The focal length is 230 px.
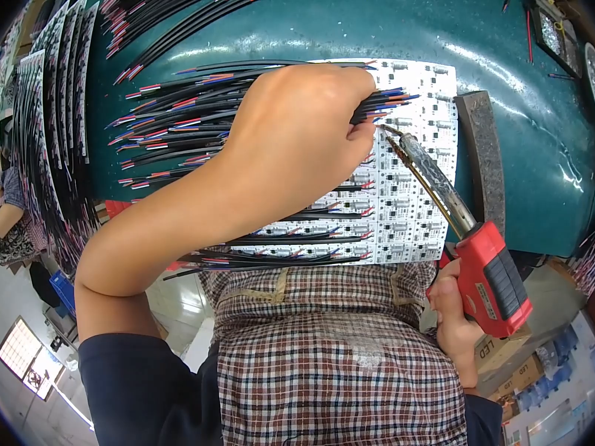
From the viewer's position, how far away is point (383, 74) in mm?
152

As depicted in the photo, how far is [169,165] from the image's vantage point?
0.714ft

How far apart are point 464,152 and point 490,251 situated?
11.3 cm

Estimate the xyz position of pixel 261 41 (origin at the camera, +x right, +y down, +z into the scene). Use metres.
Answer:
(-0.032, -0.158, 0.151)

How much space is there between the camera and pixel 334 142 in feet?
0.36

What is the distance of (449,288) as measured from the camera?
0.15 m

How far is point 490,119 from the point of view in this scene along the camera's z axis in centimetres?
13.2

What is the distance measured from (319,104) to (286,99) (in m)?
0.02

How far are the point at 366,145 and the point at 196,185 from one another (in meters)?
0.11

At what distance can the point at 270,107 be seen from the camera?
0.352 ft

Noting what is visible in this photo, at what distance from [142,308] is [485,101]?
38.0 cm

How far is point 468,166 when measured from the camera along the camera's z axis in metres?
0.17

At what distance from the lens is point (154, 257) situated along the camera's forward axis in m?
0.13

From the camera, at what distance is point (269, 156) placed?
11.1 cm

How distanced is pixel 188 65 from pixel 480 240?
0.28 m

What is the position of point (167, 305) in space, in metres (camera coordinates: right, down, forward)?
(-1.172, 0.742, 1.720)

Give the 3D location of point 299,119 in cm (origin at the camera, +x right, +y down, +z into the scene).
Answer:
(0.1, -4.9, 10.1)
